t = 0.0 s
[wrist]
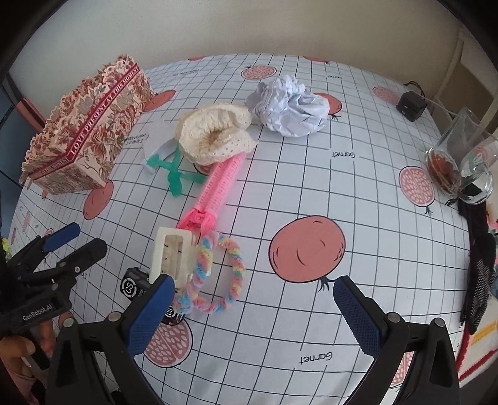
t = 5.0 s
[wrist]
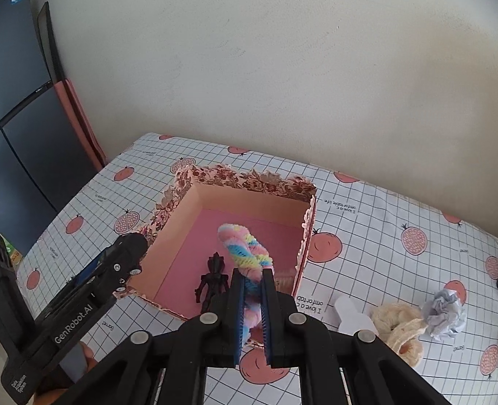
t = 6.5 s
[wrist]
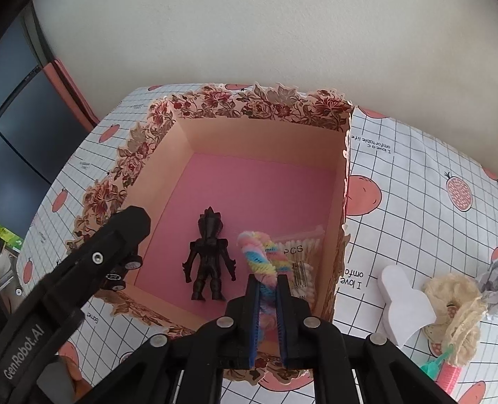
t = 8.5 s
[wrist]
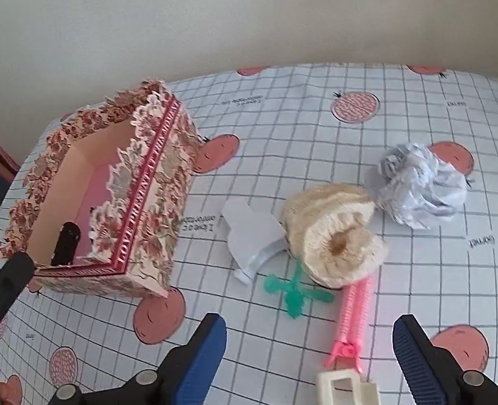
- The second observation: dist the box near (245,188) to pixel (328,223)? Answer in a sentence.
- They're about 0.170 meters apart.
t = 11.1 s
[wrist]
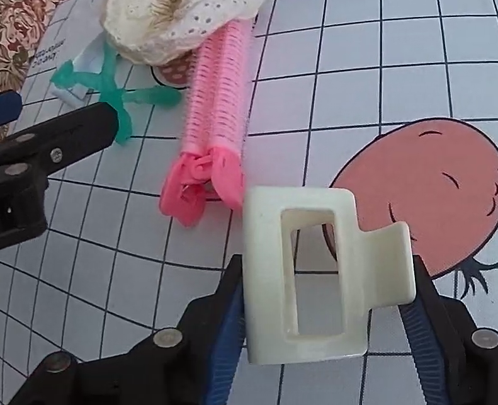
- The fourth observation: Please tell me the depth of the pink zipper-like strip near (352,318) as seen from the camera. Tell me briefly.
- Looks like 0.213 meters.
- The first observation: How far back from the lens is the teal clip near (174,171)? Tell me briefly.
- Roughly 0.180 meters.
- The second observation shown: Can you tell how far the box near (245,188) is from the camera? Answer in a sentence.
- I'd say 0.382 meters.
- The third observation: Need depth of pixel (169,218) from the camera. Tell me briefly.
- 0.281 meters from the camera.
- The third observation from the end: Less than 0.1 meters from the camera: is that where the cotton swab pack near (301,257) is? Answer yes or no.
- no
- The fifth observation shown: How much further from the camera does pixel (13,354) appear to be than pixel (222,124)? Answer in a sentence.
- Pixel (13,354) is 0.039 meters farther back.
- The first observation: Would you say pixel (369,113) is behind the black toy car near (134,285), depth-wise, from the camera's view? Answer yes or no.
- yes
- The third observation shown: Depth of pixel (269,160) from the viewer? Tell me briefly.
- 0.297 meters or so.
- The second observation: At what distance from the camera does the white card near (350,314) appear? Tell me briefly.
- Estimated at 0.267 meters.
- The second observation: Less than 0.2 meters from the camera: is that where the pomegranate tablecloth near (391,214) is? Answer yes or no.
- no
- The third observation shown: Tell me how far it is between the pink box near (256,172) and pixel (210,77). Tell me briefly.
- Just about 0.410 meters.
